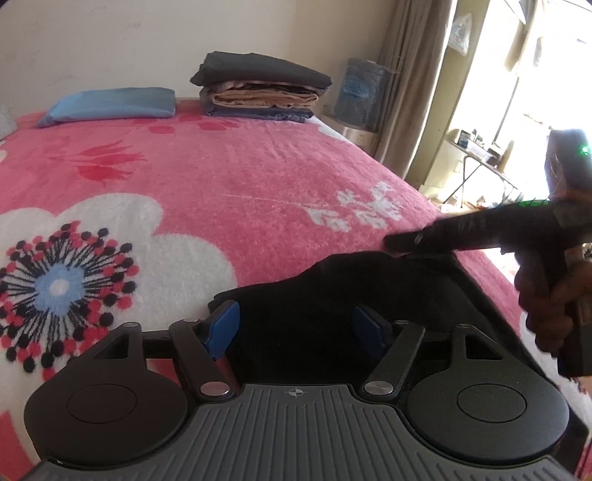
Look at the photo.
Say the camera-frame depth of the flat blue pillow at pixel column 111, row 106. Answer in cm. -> The depth is 39.6 cm.
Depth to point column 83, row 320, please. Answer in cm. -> I'd estimate 12.5 cm.
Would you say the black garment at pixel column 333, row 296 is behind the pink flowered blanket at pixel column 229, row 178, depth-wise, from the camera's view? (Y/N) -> N
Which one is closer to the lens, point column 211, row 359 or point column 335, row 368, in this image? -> Point column 211, row 359 is nearer the lens.
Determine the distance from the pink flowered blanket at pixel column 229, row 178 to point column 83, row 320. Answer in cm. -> Straight line: 21.1 cm.
